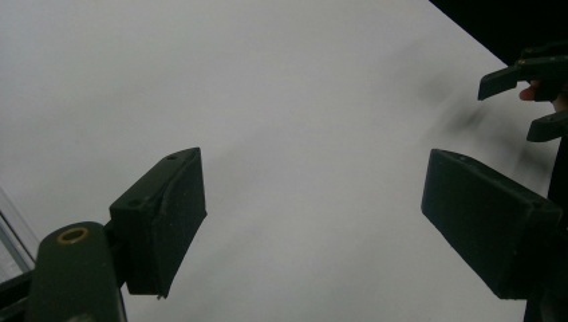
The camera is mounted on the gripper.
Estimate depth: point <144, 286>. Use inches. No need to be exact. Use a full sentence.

In this image, the depth of point <144, 286> is roughly 3 inches.

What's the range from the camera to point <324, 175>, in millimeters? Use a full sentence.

The estimated depth of point <324, 175> from the camera is 229 millimeters.

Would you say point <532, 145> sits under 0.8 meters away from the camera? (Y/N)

Y

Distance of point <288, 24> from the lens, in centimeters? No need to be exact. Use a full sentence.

The z-distance from the camera to point <288, 24> is 31 centimeters.

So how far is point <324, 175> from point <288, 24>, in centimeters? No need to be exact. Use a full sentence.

The 3D distance between point <324, 175> and point <288, 24> comes to 18 centimeters.

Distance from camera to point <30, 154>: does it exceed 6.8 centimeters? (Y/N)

Y

